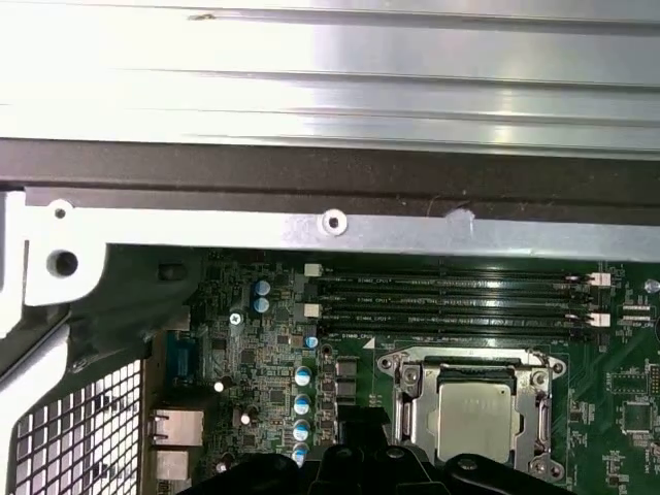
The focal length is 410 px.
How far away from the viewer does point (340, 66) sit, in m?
0.253 metres.
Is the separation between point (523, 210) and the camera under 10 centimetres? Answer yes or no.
Yes.
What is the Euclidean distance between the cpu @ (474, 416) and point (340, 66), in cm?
21.7 centimetres.
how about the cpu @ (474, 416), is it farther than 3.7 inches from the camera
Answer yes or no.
Yes.
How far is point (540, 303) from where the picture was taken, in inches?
8.7 inches.
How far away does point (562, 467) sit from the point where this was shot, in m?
0.218 metres.
